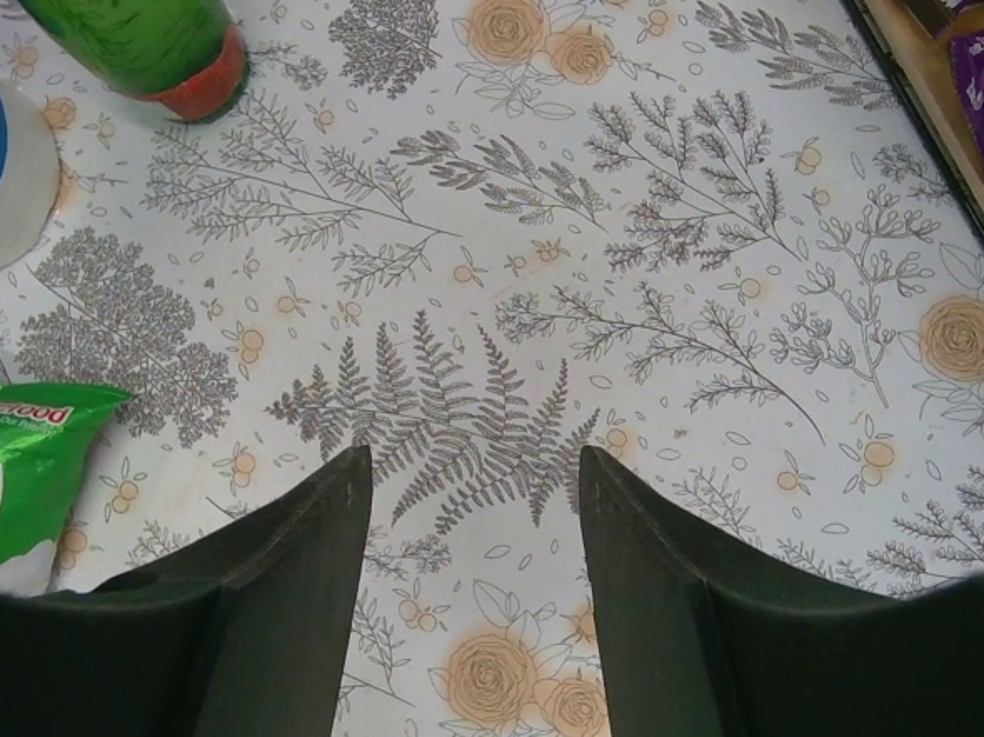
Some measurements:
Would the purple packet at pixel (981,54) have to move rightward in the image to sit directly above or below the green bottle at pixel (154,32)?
No
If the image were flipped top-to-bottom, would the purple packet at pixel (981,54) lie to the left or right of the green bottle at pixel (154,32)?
Right
